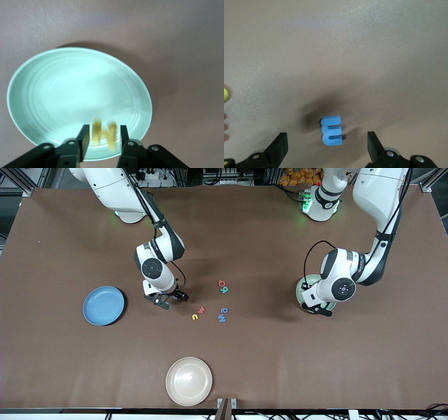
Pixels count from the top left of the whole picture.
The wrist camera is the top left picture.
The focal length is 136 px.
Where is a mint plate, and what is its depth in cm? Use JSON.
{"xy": [70, 94], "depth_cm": 20.1}
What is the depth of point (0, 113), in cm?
22.2
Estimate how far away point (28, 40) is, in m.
0.17
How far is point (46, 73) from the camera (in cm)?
18.3
